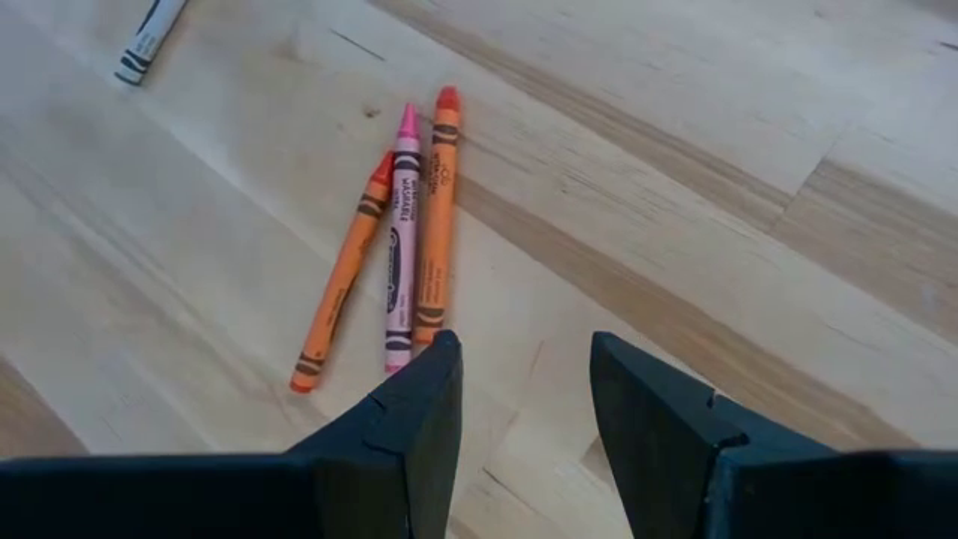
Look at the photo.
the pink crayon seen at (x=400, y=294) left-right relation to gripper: Left
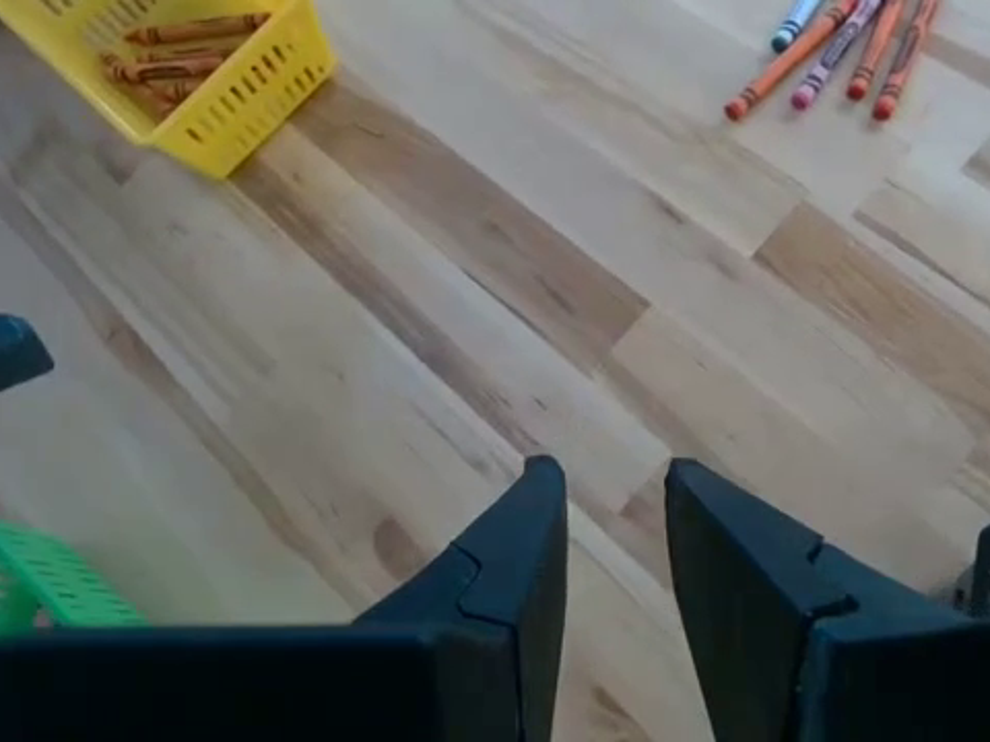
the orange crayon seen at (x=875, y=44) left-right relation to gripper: Right
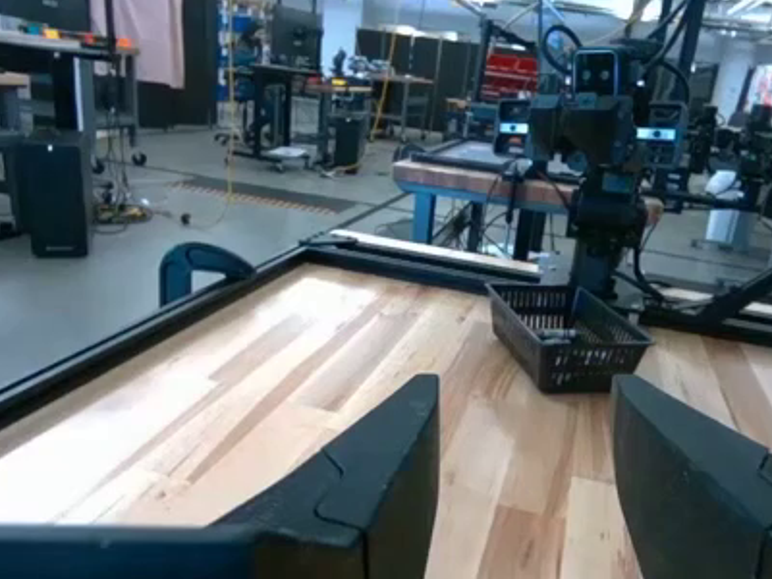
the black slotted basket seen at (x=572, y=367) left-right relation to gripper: Right
